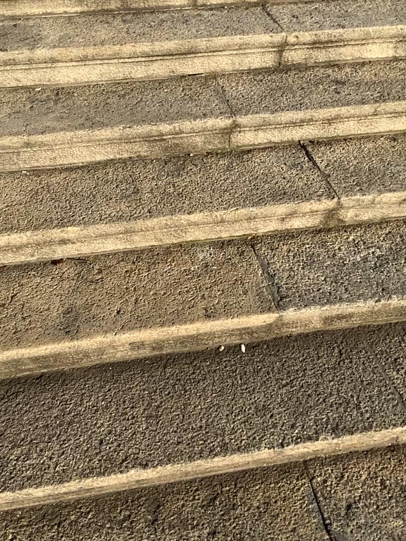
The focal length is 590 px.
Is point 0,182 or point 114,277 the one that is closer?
point 114,277

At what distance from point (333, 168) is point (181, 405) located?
89 centimetres

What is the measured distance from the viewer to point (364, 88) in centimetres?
201

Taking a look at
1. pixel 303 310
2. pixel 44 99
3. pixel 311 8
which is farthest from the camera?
pixel 311 8

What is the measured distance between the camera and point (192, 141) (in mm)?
1871

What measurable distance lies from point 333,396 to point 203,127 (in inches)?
35.8

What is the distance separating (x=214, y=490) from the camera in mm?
1485

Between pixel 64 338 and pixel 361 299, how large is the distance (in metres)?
0.81

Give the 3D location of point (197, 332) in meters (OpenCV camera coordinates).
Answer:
(-0.01, 0.17, 1.57)

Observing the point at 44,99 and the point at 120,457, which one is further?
the point at 44,99

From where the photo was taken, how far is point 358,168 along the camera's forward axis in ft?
6.17

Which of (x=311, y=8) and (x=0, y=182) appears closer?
(x=0, y=182)

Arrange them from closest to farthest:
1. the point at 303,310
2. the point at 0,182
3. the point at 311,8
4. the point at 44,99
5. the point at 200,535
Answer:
1. the point at 200,535
2. the point at 303,310
3. the point at 0,182
4. the point at 44,99
5. the point at 311,8

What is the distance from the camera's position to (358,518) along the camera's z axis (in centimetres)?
143

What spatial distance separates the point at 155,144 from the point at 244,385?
810mm

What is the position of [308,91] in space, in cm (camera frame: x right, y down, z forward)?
(36, -61, 199)

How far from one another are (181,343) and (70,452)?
39cm

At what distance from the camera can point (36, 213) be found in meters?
1.69

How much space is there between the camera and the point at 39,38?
6.57ft

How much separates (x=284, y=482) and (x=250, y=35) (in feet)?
4.80

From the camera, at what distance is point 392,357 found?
5.41ft

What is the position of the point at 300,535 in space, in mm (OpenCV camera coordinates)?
(225, 613, 1398)

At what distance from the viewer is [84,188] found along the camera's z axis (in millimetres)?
1787
